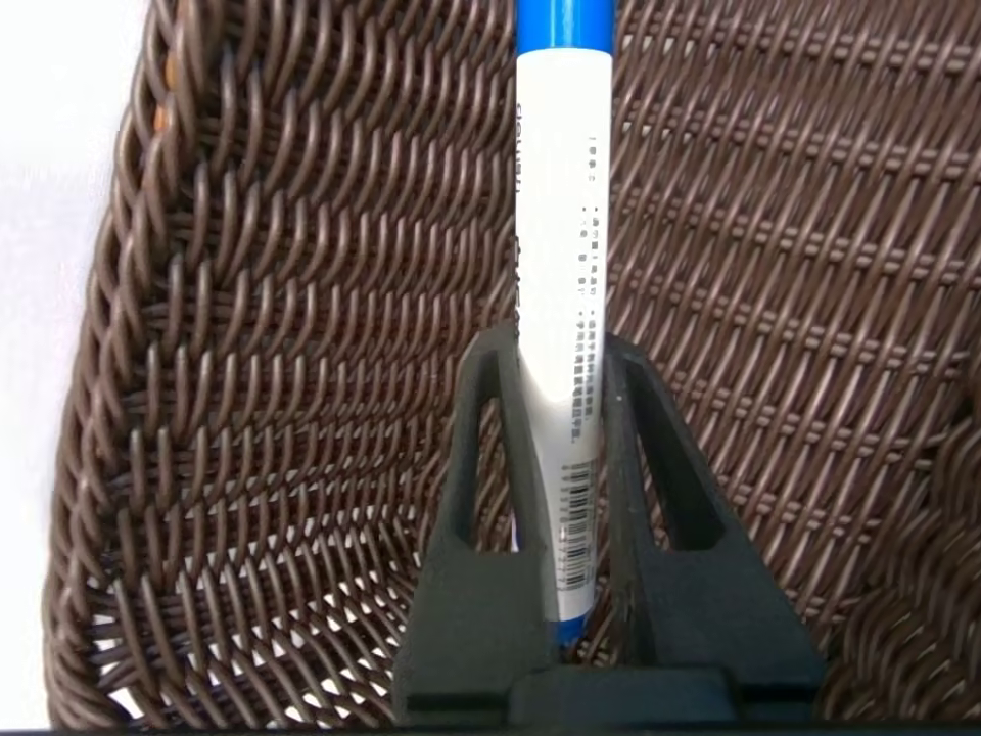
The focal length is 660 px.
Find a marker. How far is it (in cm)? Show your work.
Position in the image: (559, 371)
Edges: (517, 322), (604, 323)
Apparent span = √((604 − 517)² + (323 − 322)²) = 87 px
Physical span ≈ 1.5 cm
Distance from the camera = focal length × physical span / apparent span = 660 × 1.5 / 87 = 11.4 cm
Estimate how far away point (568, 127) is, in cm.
10.4
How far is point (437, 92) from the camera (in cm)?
16.2
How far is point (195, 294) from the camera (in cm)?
14.0
